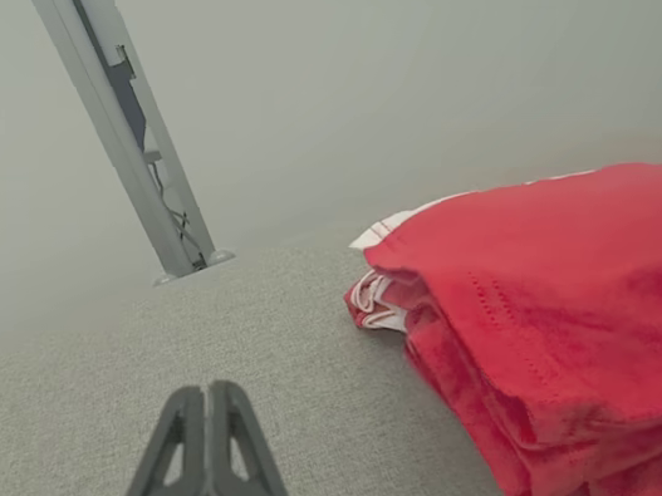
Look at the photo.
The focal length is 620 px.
(1) Work out how far point (496, 242) is from the camera's viewpoint. Answer in a sentence.
Solution: The range from the camera to point (496, 242) is 23.3 centimetres.
(2) Work out how far point (63, 199) is from the camera's viewpoint. Answer in a sentence.
Solution: The range from the camera to point (63, 199) is 70.9 centimetres.
(3) Work out how far point (543, 72) is from the camera's viewpoint. Answer in a sentence.
Solution: The range from the camera to point (543, 72) is 79.0 centimetres.
